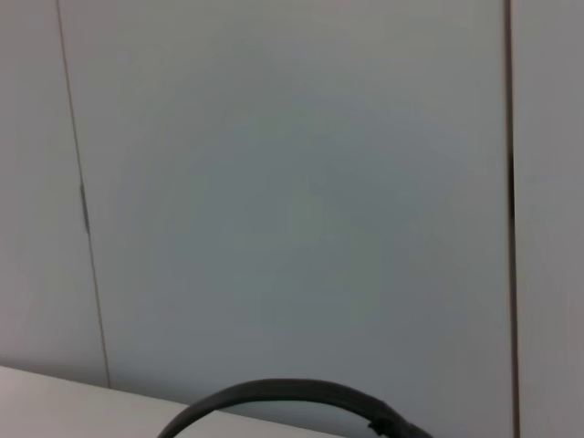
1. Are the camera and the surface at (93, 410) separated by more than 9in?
yes
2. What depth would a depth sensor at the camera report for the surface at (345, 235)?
~15.0in
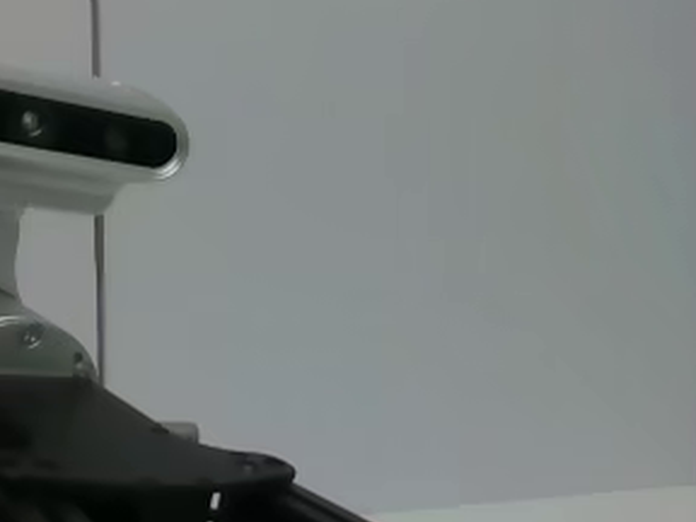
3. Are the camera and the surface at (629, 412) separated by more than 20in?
yes
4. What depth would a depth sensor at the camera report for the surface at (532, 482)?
~36.4in
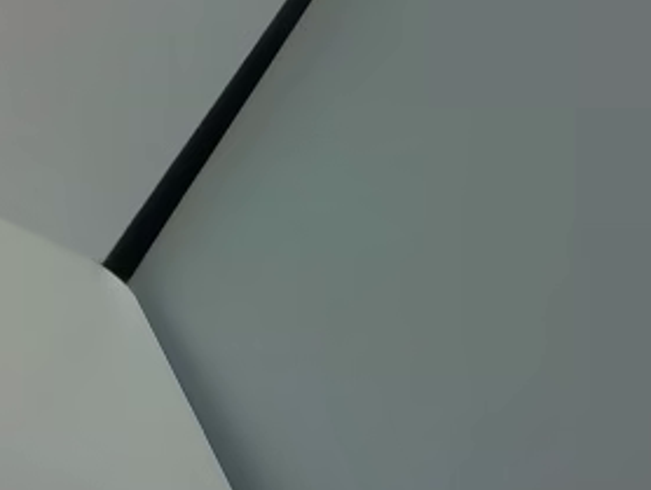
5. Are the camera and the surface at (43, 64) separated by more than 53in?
no
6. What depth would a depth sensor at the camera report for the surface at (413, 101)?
~24.8in
